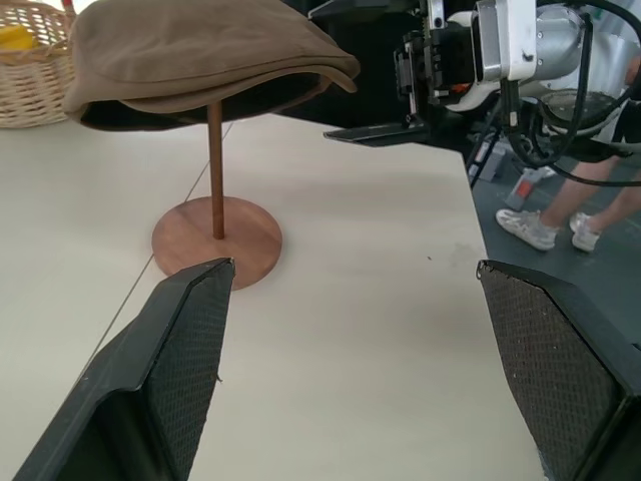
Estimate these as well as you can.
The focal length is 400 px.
Input: Give the depth of the wicker basket located at [29, 60] relative to the camera. Answer in mm. Digits only.
Output: 456
Input: i need the depth for the hat stand located at [215, 211]
Answer in mm. Digits only.
Output: 385
Input: Is the surface at [303, 264] less than 300 mm from the camera?
Output: No
Input: how far is it the surface at [219, 231] to the hat stand located at [215, 211]
Answer in mm. Digits only.
Output: 30
Input: From the camera, how far is the surface at [164, 235]? Answer in mm. Digits only.
Output: 407
Input: Is the surface at [219, 231] more distant from the camera than 800 mm?
Output: No
Input: Tell me how far it is between the wicker basket located at [29, 60] and the surface at [194, 105]. Answer in mm. Digits only.
Output: 346
